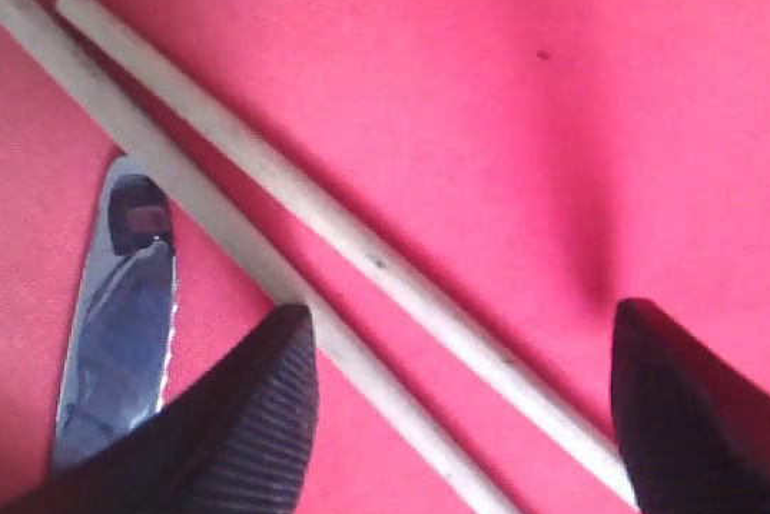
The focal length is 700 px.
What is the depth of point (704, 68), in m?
0.11
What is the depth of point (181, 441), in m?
0.08
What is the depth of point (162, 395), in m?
0.13
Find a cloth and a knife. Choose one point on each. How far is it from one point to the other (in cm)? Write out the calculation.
Cloth: at (594, 73), depth: about 11.4 cm
Knife: at (115, 374), depth: about 12.8 cm
Gap in the image plane: about 9.9 cm
Depth gap = 12.8 - 11.4 = 1.4 cm
Straight-line distance = sqrt(gap in the image plane^2 + depth gap^2) = sqrt(9.9^2 + 1.4^2) = 10.0 cm
